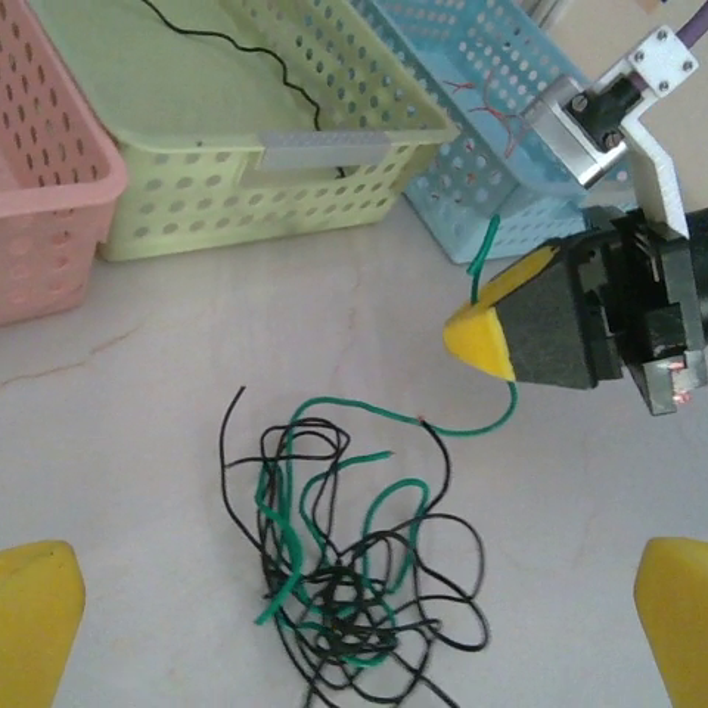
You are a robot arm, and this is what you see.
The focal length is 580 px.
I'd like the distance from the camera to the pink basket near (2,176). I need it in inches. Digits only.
11.3
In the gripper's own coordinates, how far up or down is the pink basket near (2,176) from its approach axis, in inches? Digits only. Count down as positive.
-1.1
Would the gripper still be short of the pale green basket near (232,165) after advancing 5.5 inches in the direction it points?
Yes
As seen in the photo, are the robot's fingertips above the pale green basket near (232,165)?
No
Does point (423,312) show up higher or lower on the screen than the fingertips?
Higher
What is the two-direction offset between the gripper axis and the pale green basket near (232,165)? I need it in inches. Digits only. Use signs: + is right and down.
-2.2, -1.4
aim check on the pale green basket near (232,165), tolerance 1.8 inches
No
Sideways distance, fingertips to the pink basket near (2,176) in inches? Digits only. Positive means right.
-6.9
